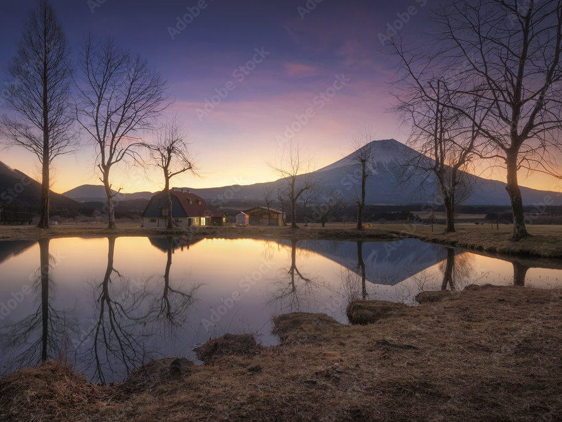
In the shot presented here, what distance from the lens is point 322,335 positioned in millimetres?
5846

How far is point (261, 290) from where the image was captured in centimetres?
984

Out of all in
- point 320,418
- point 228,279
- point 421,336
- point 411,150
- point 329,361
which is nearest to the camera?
point 320,418

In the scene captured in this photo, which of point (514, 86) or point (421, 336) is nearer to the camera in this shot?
point (421, 336)

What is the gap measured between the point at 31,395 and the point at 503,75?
1694 cm

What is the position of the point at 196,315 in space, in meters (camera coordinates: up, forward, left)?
(-2.44, 7.25, 1.97)

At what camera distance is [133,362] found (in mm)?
4949

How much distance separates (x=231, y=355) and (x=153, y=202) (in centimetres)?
4518

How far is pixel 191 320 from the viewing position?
6904mm

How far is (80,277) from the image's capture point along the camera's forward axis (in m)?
10.5

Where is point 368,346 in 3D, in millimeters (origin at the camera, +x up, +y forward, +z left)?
(-2111, 4940, -1353)

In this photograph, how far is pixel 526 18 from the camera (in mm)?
12458

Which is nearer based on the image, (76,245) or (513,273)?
(513,273)

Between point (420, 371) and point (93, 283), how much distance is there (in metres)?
9.81

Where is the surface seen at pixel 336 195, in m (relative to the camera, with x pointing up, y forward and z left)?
(3.91, 79.06, -13.83)

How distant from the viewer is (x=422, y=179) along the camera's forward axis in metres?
13.3

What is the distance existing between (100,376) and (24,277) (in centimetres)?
799

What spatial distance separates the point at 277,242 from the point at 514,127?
17.3 meters

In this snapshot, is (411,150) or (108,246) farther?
(108,246)

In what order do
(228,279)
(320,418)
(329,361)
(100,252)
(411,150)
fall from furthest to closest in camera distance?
(100,252)
(411,150)
(228,279)
(329,361)
(320,418)

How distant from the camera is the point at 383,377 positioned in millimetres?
3764

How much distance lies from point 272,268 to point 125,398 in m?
9.89

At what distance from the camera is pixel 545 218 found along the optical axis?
205 feet
